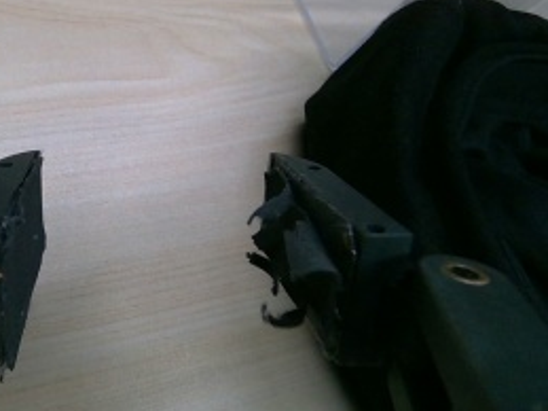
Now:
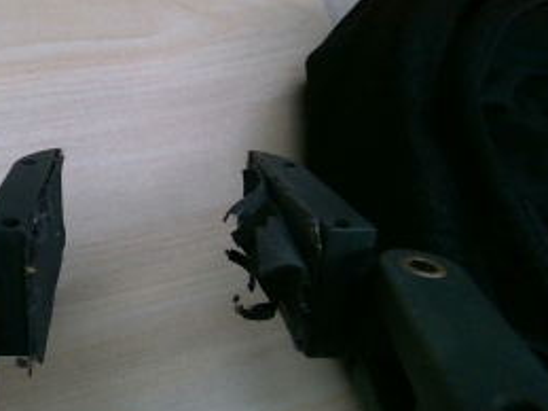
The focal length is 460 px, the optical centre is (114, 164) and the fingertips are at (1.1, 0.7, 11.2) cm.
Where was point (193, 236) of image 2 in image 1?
[204, 265]
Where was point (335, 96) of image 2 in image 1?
[333, 139]
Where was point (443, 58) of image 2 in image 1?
[429, 110]
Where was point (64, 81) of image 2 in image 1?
[84, 118]
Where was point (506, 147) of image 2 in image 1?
[485, 190]
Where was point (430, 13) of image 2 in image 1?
[418, 71]
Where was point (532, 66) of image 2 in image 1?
[505, 115]
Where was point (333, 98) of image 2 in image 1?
[331, 140]
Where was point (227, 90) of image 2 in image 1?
[232, 129]
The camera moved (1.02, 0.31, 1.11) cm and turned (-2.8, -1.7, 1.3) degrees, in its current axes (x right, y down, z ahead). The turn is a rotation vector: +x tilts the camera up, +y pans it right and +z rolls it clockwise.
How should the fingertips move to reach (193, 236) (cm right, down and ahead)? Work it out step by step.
Same point in image 1: (204, 265)
Lens distortion: small
Without the rotation = (204, 265) rotated by (2.8, 1.7, -1.3) degrees = (219, 240)
Parallax in x = 219 - 193 = 26 px
Pixels from centre = 219 - 114 = 105 px
Depth = (focal length * move right - pixels from centre * move ahead) / parallax = (460 * 1.02 - 105 * 1.11) / 26 = (469.2 - 116.55) / 26 = 352.65 / 26 = 13.6 cm
Right of the camera = (x - centre x) * depth / focal length = (193 - 114) * 13.6 / 460 = 2.3 cm
Down from the camera = (y - centre y) * depth / focal length = (236 - 164) * 13.6 / 460 = 2.1 cm
Offset = (right, down, depth) - fingertips = (2.3, 2.1, 13.6) - (1.1, 0.7, 11.2) = (1.2, 1.4, 2.4) cm
Would closing now pinch that exact spot? no
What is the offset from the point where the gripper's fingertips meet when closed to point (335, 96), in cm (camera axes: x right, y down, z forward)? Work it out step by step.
Same point in image 1: (333, 139)
Lens distortion: small
Without the rotation = (333, 139) rotated by (2.8, 1.7, -1.3) degrees = (350, 111)
Parallax in x = 350 - 335 = 15 px
Pixels from centre = 350 - 114 = 236 px
Depth = (focal length * move right - pixels from centre * move ahead) / parallax = (460 * 1.02 - 236 * 1.11) / 15 = (469.2 - 261.96) / 15 = 207.24 / 15 = 13.8 cm
Right of the camera = (x - centre x) * depth / focal length = (335 - 114) * 13.8 / 460 = 6.6 cm
Down from the camera = (y - centre y) * depth / focal length = (96 - 164) * 13.8 / 460 = -2.0 cm
Offset = (right, down, depth) - fingertips = (6.6, -2.0, 13.8) - (1.1, 0.7, 11.2) = (5.5, -2.7, 2.6) cm
Would closing now pinch that exact spot? no
